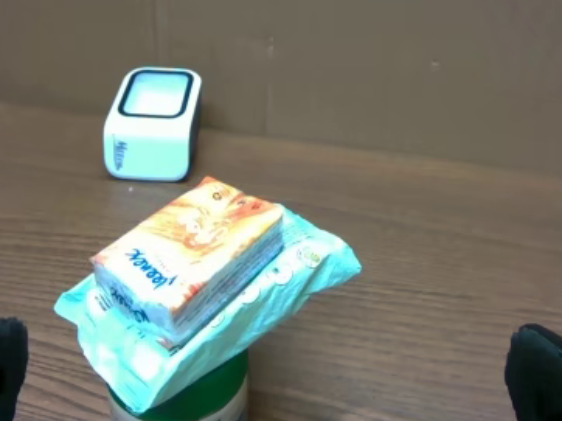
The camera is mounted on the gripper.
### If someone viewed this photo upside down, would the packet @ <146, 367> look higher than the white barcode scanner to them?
Yes.

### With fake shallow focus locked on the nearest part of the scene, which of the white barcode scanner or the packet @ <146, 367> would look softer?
The white barcode scanner.

